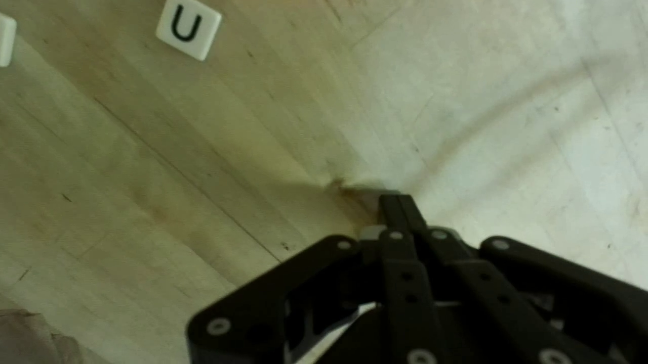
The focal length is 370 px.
Prompt: Work out how far the point at (392, 163) is from the camera's viewpoint.
Response: About 16.6 centimetres

Prompt: How far are the point at (605, 278) and the point at (469, 183) from each other?
Response: About 7.3 centimetres

Prompt: Camera distance of the point at (507, 54)?
Response: About 14.7 centimetres

